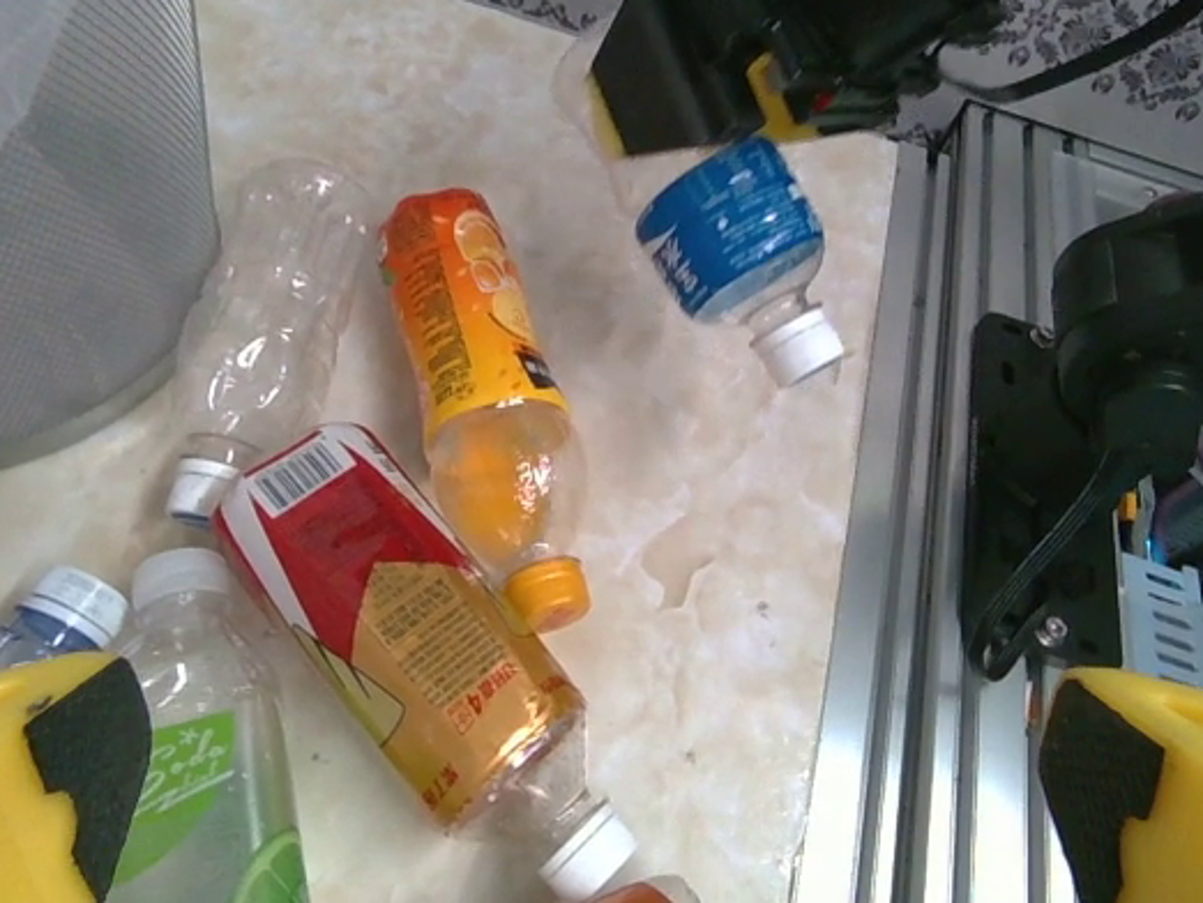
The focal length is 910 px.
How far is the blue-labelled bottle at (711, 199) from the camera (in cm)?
33.6
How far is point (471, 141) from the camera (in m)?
0.537
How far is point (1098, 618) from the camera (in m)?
0.402
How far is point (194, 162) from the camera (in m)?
0.363
